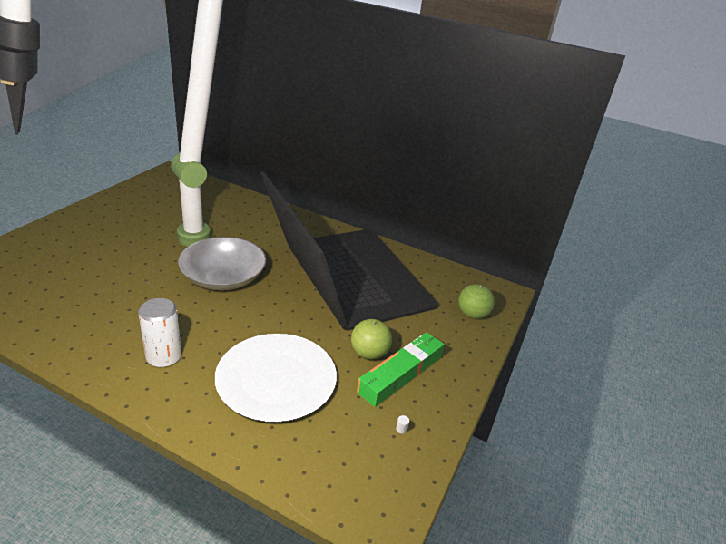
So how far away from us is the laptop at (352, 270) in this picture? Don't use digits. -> one hundred thirty-seven centimetres
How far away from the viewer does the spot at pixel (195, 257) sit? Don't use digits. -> one hundred thirty-three centimetres
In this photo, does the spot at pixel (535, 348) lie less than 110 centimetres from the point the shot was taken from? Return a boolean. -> false
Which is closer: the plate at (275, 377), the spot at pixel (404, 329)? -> the plate at (275, 377)
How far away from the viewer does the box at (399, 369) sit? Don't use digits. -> one hundred seven centimetres
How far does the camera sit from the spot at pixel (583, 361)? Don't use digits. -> two hundred twenty centimetres
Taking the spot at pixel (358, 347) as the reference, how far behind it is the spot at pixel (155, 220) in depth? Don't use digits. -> thirty-eight centimetres
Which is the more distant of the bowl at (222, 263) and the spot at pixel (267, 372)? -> the bowl at (222, 263)
